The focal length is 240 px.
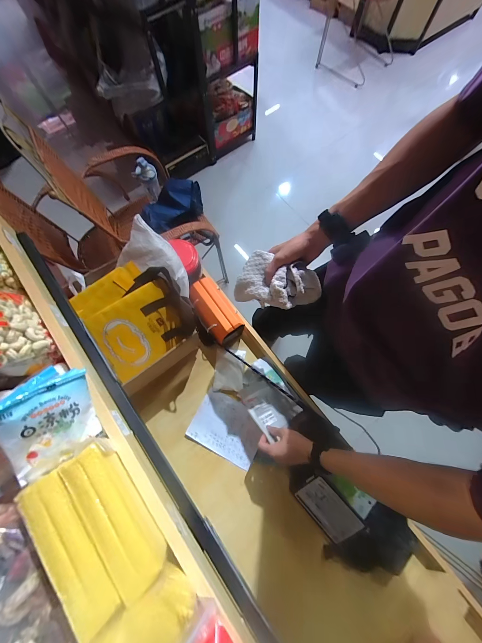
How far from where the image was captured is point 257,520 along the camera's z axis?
67.7cm

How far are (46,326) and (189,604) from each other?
0.376m

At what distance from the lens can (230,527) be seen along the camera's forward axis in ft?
2.152

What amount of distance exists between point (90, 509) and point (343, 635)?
28.43 inches

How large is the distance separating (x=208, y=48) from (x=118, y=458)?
2023 millimetres

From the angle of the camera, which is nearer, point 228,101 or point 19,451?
point 19,451

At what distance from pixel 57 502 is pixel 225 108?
7.352ft

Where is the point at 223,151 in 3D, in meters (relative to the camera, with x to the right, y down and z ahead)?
(-0.142, -1.349, 1.885)

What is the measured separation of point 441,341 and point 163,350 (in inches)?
22.76

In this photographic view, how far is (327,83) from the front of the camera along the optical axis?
204.5 centimetres

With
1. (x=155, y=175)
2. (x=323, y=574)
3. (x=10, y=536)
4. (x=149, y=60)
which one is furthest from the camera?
(x=149, y=60)

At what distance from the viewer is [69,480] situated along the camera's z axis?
250 mm

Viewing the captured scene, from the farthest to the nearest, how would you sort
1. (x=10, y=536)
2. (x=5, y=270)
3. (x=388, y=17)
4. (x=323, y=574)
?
(x=388, y=17) > (x=323, y=574) > (x=5, y=270) > (x=10, y=536)

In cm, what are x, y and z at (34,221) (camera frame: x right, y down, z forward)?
(-77.0, -37.3, 88.4)

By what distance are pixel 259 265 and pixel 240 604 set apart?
519 millimetres

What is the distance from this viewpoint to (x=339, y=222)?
428 millimetres

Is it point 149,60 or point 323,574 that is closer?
point 323,574

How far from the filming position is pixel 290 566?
0.627m

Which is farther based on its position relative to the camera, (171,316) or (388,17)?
(388,17)

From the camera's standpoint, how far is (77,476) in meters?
0.251

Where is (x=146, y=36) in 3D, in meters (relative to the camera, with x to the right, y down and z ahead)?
(-0.472, -1.415, 1.181)

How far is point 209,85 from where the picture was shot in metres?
1.500

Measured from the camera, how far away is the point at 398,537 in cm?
63.0
